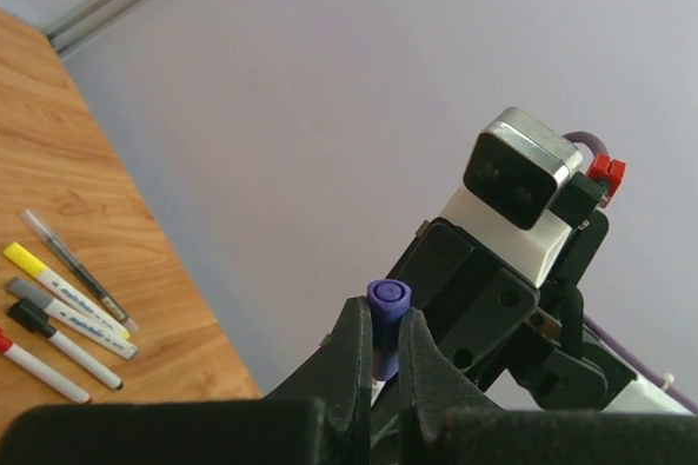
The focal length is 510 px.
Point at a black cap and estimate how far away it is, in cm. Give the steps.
Position in the image: (25, 311)
Endpoints: (15, 304), (51, 334)
Apparent span = √((51 - 15)² + (334 - 304)²) = 47 px
Real span ≈ 3.2 cm
Depth = focal length · real span / apparent span = 510 · 3.2 / 47 = 34.7 cm
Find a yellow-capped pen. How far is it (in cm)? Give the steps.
Position in the image: (28, 263)
Endpoints: (7, 246), (125, 338)
Apparent span = √((125 - 7)² + (338 - 246)²) = 150 px
Real span ≈ 11.8 cm
Depth = focal length · real span / apparent span = 510 · 11.8 / 150 = 40.1 cm
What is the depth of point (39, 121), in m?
0.54
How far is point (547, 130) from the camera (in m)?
0.22
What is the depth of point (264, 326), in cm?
73.2
